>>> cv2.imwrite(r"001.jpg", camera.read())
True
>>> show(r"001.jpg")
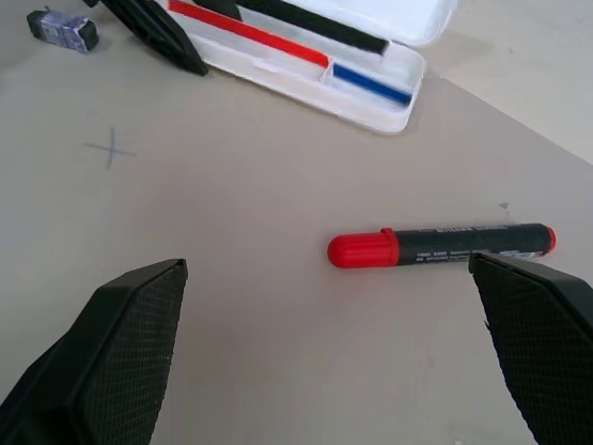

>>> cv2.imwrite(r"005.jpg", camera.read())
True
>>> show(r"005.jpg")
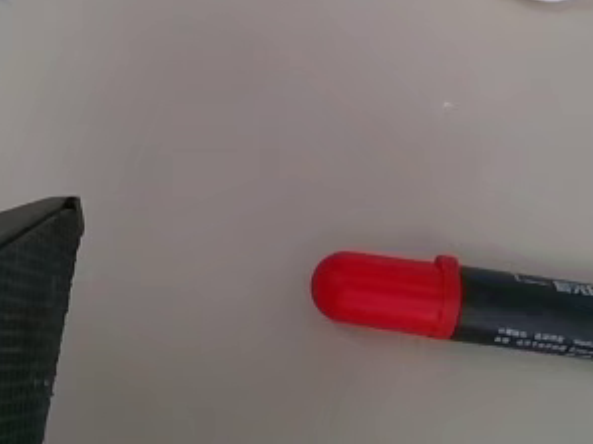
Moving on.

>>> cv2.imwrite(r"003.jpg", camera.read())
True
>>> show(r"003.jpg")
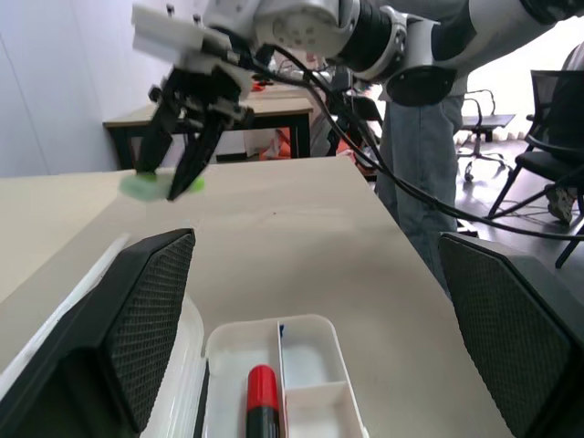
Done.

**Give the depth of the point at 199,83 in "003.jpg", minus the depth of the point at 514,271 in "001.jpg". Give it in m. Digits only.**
0.189

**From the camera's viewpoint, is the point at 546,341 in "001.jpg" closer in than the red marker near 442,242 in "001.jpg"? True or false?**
True.

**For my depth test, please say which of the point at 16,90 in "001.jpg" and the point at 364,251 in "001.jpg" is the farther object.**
point at 16,90 in "001.jpg"

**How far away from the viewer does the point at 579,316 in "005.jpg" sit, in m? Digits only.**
0.184

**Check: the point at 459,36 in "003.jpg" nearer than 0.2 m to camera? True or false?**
False.

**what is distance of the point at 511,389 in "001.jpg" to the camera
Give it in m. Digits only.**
0.082

